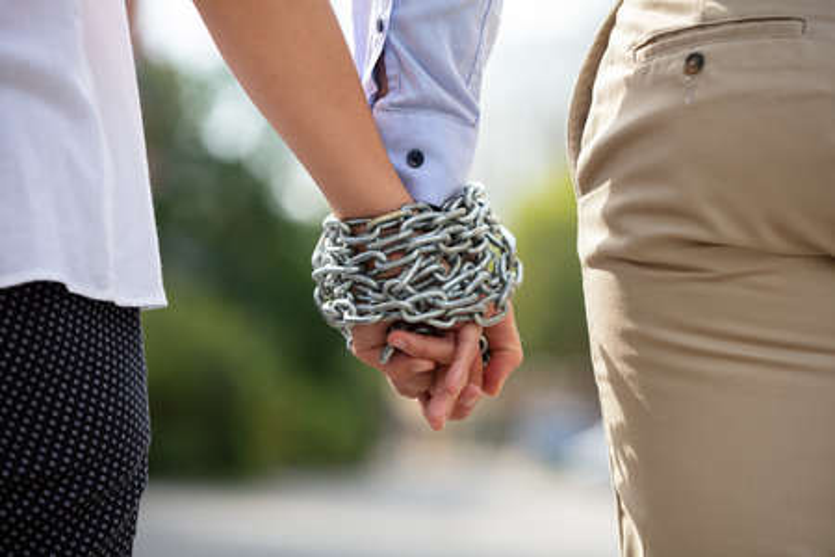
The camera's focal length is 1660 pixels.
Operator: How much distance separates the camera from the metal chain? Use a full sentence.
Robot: The distance between the lens and the metal chain is 113.3 centimeters.
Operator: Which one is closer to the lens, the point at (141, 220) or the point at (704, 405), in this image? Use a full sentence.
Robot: Measured from the camera, the closer of the point at (141, 220) and the point at (704, 405) is the point at (141, 220).
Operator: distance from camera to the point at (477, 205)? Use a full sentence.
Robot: From the lens, the point at (477, 205) is about 119.3 centimeters away.
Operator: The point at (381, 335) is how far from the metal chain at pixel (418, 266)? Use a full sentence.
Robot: Between the metal chain at pixel (418, 266) and the point at (381, 335), the distance is 6.5 centimeters.
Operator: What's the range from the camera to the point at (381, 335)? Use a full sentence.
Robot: The camera sees the point at (381, 335) at a depth of 116.8 centimeters.
